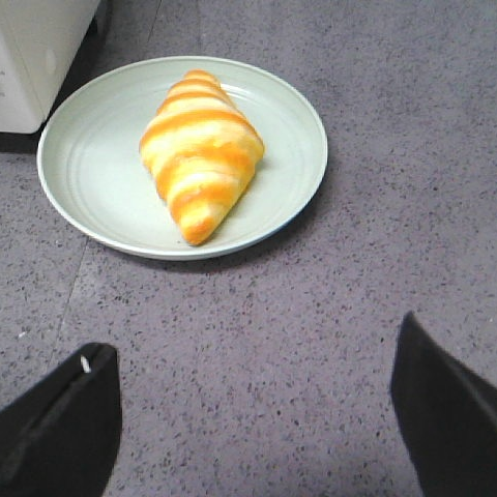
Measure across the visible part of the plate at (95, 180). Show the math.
Real size: about 19.2 cm
Edge pixels: (37, 157), (326, 157)
Size in the image = 326 - 37 = 289 px
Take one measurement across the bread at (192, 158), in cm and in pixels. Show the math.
Real size: about 7.3 cm
Edge pixels: (156, 185), (246, 119)
Size in the image = sqrt((246 - 156)^2 + (185 - 119)^2) = 112 px
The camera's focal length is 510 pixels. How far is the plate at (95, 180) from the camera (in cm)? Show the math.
Depth = focal length * real size / size in the image = 510 * 19.2 / 289 = 33.9 cm
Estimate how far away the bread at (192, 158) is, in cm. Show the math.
Depth = focal length * real size / size in the image = 510 * 7.3 / 112 = 33.2 cm
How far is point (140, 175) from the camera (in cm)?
36.2
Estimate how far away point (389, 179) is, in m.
0.369
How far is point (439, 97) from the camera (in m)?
0.426
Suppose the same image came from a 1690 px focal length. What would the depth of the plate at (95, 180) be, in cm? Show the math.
Depth = focal length * real size / size in the image = 1690 * 19.2 / 289 = 112.3 cm
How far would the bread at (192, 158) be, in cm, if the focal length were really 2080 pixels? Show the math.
Depth = focal length * real size / size in the image = 2080 * 7.3 / 112 = 135.6 cm
